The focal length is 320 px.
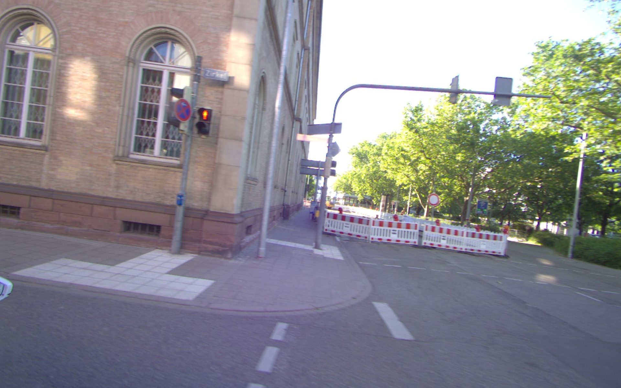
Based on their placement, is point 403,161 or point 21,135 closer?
point 21,135

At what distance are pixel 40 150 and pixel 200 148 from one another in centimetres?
341

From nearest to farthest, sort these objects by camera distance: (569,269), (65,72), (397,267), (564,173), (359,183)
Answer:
(65,72), (397,267), (569,269), (564,173), (359,183)

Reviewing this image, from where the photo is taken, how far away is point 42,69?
22.7 ft

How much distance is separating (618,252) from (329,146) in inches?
685

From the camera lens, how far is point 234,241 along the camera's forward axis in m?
6.74

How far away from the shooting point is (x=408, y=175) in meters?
50.3

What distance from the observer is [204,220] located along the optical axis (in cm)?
671

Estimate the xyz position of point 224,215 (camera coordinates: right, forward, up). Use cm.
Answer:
(-186, 679, -27)

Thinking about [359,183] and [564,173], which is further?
[359,183]

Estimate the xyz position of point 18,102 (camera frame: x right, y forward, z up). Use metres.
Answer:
(-6.77, 7.37, 2.24)

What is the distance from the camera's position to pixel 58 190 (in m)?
6.84

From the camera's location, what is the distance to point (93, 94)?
6822 mm

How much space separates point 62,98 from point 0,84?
1.59 m

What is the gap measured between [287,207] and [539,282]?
42.6ft

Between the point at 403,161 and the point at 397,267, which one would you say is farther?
the point at 403,161

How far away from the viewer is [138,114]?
7.32 metres

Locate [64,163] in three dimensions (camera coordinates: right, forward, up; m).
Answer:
(-5.32, 6.87, 0.82)

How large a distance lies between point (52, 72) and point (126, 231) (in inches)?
142

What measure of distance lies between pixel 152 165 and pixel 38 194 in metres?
2.44

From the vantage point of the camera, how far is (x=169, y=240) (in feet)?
22.3

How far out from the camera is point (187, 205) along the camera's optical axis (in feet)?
22.6

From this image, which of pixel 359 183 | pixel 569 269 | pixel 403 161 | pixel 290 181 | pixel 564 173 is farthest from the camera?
pixel 359 183
